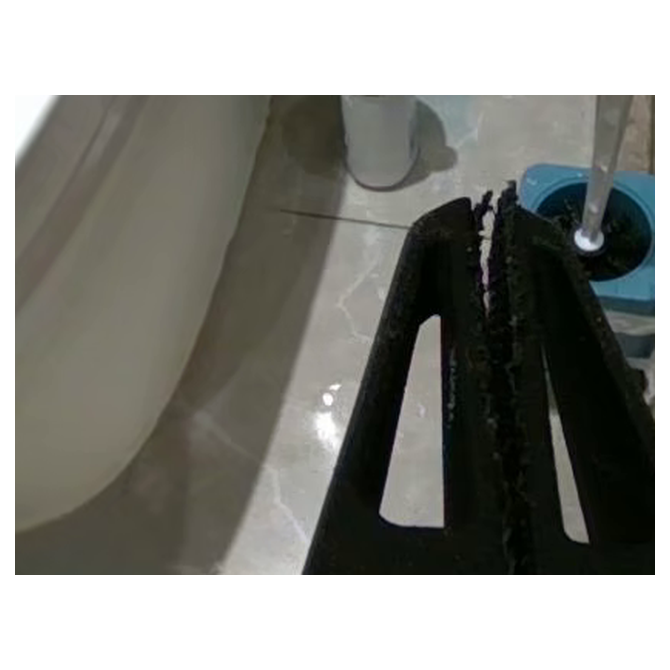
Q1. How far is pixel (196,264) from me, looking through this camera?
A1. about 79.5 cm

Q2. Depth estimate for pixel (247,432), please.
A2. about 78.8 cm

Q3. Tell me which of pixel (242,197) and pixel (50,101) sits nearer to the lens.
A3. pixel (50,101)

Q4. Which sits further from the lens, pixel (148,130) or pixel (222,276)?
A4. pixel (222,276)

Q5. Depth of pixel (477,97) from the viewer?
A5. about 92.2 cm

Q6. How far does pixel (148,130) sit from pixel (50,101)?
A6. about 20.7 cm

